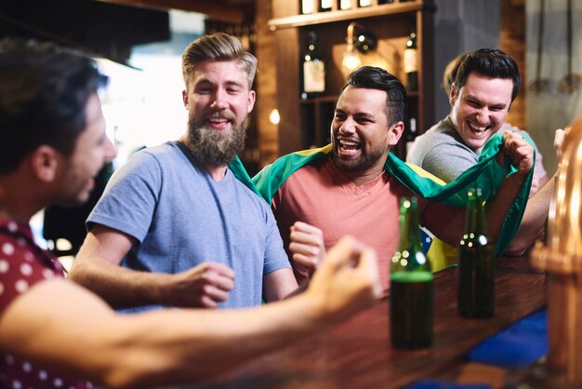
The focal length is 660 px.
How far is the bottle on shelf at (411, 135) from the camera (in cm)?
430.1
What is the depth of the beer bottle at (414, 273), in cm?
121.4
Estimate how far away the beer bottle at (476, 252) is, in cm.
144.8
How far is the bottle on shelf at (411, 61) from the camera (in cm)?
418.0
